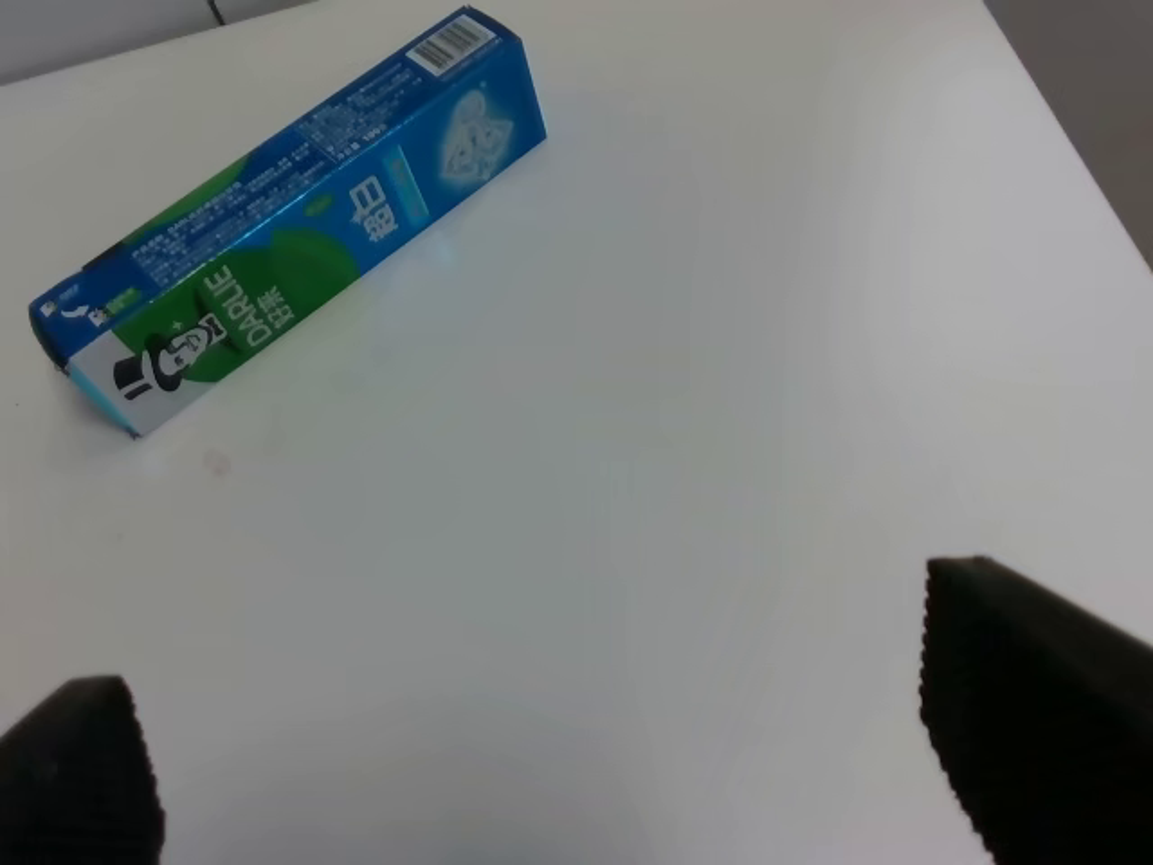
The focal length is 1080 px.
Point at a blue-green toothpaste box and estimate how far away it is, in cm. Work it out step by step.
Location: (289, 226)
Endpoints: (73, 379), (527, 65)
Size in pixels = sqrt((527 - 73)^2 + (379 - 65)^2) = 552 px
Physical size ≈ 25.1 cm
Depth = focal length * physical size / size in pixels = 1080 * 25.1 / 552 = 49.1 cm
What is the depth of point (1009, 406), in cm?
43.4
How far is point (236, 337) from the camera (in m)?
0.481
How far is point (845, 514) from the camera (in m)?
0.413
